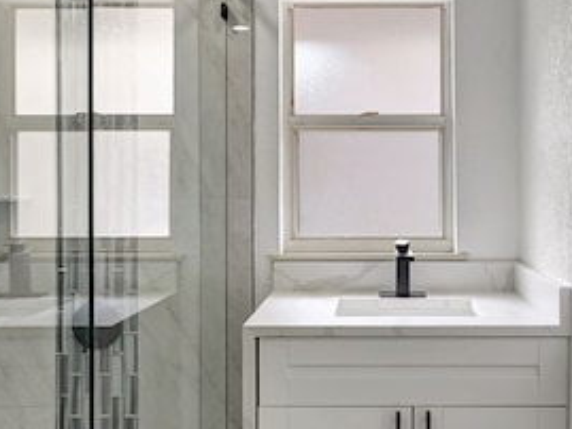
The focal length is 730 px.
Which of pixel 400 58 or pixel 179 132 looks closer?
pixel 179 132

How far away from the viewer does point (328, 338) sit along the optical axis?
1938 mm

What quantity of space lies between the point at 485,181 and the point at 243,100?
3.05ft

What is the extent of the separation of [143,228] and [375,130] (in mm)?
1222

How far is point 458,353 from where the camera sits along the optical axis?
74.7 inches

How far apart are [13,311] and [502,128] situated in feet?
5.91

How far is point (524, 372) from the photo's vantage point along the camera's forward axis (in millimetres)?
1875

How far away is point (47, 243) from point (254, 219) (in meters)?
1.32

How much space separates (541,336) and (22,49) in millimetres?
1383

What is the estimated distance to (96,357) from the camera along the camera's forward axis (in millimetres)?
1555

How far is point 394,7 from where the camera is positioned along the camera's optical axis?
8.97 feet

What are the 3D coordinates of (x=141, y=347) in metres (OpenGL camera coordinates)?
(-0.33, -0.31, -1.78)

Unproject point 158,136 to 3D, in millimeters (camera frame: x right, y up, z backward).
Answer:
(-311, 195, -1880)

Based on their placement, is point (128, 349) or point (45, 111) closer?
point (45, 111)

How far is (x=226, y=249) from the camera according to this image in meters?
2.64

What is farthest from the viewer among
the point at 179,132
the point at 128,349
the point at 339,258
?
the point at 339,258

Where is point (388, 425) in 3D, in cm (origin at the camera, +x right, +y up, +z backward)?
(27, -56, -192)

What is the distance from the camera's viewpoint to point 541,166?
7.27ft

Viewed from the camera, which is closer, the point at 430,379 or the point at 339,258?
the point at 430,379

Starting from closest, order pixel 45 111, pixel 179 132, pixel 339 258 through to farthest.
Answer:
pixel 45 111, pixel 179 132, pixel 339 258

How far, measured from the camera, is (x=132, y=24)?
5.57 ft

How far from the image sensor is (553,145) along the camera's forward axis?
204 centimetres

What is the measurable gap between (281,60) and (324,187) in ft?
1.63
